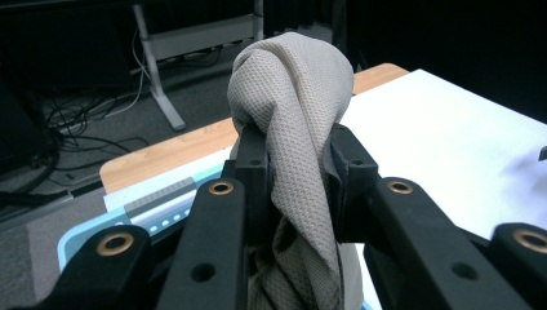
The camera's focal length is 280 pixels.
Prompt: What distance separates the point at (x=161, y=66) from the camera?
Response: around 2107 millimetres

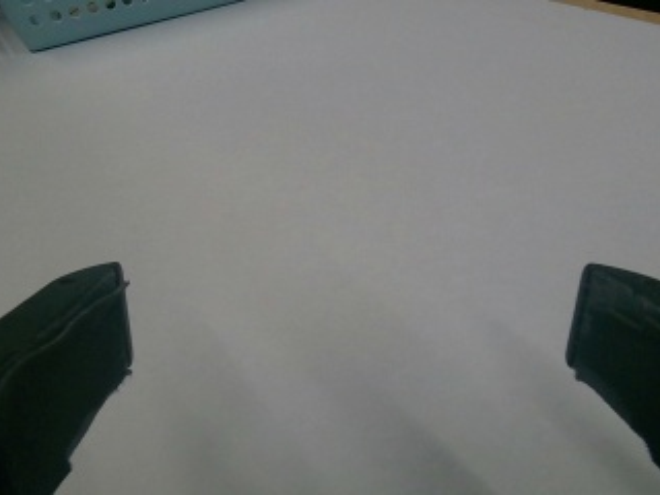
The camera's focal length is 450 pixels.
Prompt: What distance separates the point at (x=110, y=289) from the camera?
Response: around 75 millimetres

